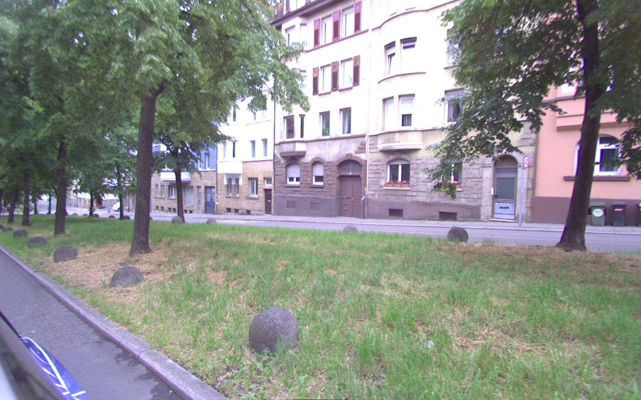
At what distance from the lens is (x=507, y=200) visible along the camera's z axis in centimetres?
1608

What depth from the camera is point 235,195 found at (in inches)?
1220

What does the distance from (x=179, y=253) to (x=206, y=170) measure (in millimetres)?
27991

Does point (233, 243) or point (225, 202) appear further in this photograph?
point (225, 202)

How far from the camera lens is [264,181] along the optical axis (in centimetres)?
2802

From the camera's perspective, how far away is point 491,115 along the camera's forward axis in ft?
17.7

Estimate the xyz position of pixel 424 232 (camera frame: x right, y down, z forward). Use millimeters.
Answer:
(4659, 1391, 14184)

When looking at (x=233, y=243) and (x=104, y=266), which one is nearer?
(x=104, y=266)

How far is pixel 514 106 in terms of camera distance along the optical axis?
4841 millimetres

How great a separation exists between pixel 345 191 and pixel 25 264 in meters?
17.2

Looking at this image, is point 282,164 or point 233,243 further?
point 282,164

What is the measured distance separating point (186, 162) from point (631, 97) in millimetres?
16158

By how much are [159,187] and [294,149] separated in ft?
80.9

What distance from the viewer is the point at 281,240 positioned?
9639mm

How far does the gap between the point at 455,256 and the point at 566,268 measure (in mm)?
1768

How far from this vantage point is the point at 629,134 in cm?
483

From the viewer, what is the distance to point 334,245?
315 inches

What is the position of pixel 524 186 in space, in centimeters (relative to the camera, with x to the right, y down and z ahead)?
(859, -50, 1368)

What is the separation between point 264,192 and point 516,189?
18.5 meters

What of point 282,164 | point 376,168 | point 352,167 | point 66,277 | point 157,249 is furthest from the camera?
point 282,164

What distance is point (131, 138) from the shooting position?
65.7 feet

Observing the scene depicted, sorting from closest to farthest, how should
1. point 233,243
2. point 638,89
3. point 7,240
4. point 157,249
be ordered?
point 638,89 → point 157,249 → point 233,243 → point 7,240

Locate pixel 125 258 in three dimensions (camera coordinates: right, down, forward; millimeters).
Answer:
(-4636, 1411, 8111)
